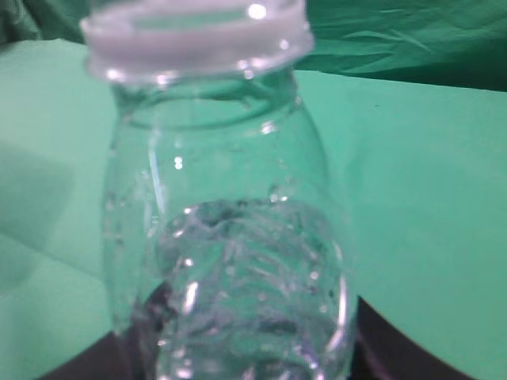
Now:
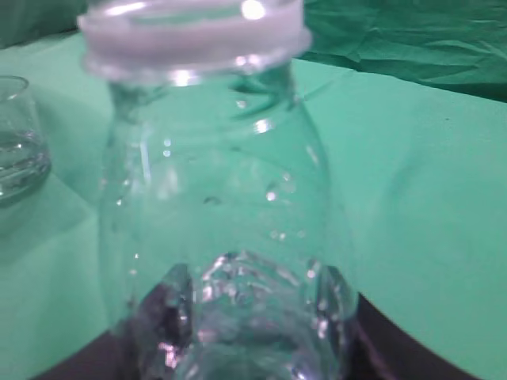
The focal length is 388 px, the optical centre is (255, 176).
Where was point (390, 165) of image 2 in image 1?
[341, 156]
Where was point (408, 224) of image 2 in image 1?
[374, 209]
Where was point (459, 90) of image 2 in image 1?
[379, 77]
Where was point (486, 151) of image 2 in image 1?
[420, 130]
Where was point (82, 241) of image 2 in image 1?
[40, 293]
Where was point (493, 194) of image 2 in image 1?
[439, 168]
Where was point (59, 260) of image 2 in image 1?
[18, 320]
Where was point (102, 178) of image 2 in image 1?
[43, 218]
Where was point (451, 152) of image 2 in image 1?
[391, 135]
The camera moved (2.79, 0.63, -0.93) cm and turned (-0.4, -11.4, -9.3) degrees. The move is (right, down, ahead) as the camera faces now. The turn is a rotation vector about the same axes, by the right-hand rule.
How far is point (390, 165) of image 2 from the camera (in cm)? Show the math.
In image 1: (341, 156)
Lens distortion: small
With the camera's turn undone = (341, 156) rotated by (0.4, 11.4, 9.3) degrees = (429, 174)
Shift in x = 429 - 390 = 39 px
Pixels from centre = 429 - 255 = 174 px
Depth = (focal length * move right - pixels from centre * move ahead) / shift = (388 * 2.79 - 174 * (-0.93)) / 39 = (1082.52 - (-161.82)) / 39 = 1244.34 / 39 = 31.9 cm
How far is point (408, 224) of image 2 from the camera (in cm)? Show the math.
In image 1: (374, 209)
Lens distortion: small
With the camera's turn undone = (374, 209) rotated by (0.4, 11.4, 9.3) degrees = (457, 236)
Shift in x = 457 - 408 = 49 px
Pixels from centre = 457 - 255 = 202 px
Depth = (focal length * move right - pixels from centre * move ahead) / shift = (388 * 2.79 - 202 * (-0.93)) / 49 = (1082.52 - (-187.86)) / 49 = 1270.38 / 49 = 25.9 cm
